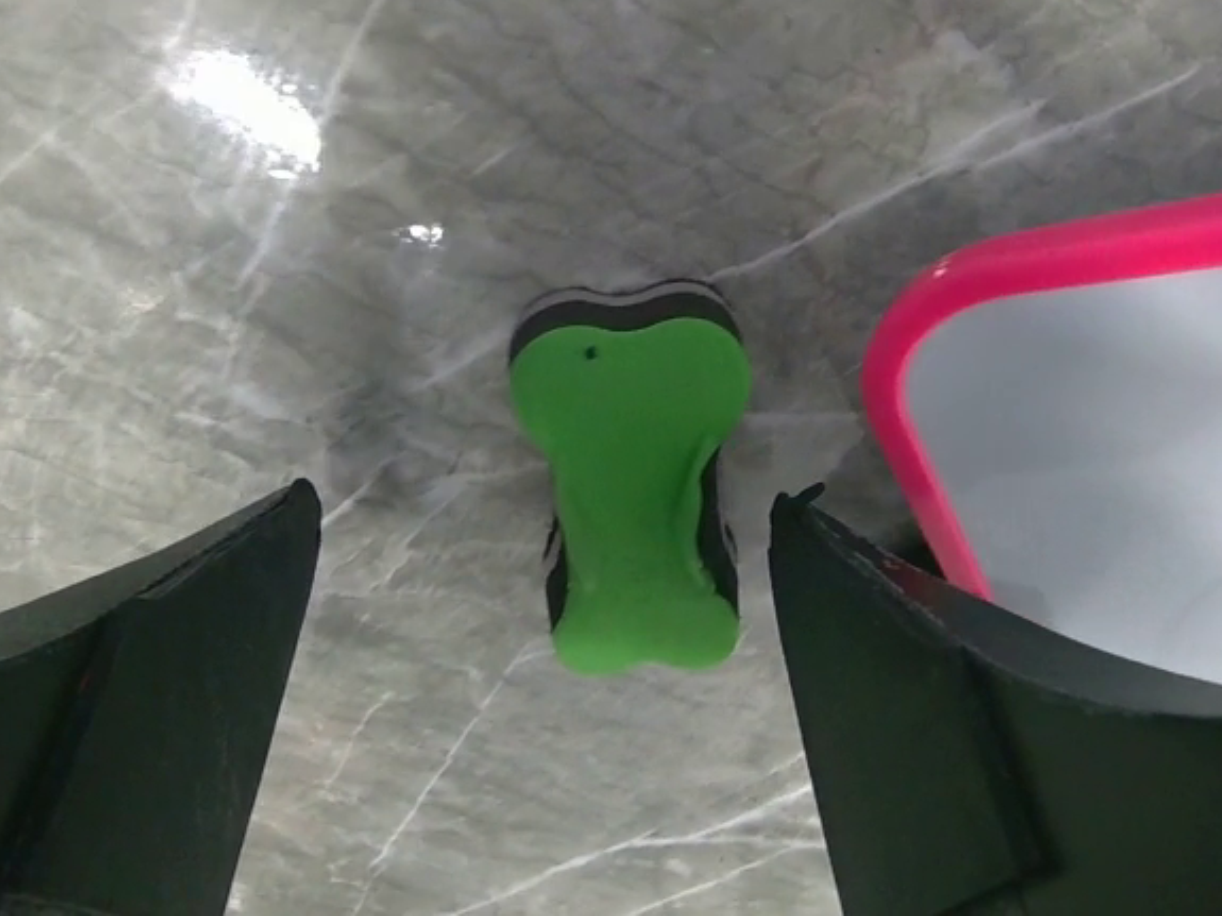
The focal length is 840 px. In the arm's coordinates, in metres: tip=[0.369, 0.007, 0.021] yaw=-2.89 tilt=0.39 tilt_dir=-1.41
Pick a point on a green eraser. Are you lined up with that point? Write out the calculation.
Green eraser: pixel (632, 492)
Going straight down, the gripper lands at: (542, 473)
Offset right in the picture ≈ 0.015 m
Offset up in the picture ≈ 0.011 m, ignoring height (the point only appears below the landing spot because of the viewpoint)
Picture right, in the arm's axes = (cos(yaw), sin(yaw)) = (cos(-2.89), sin(-2.89)) = (-0.969, -0.249)
Picture up, in the arm's axes = (-sin(yaw), cos(yaw)) = (0.249, -0.969)
Move = offset right × picture right + offset up × picture up = 0.015 × (-0.969, -0.249) + 0.011 × (0.249, -0.969) = (-0.012, -0.014) m
Goal = tip + move = (0.369, 0.007) + (-0.012, -0.014) = (0.357, -0.007) m
Distance to move = √((-0.012)² + (-0.014)²) = 0.018 m
Lined up (within 0.02 m)? 0.018 < 0.02, so yes
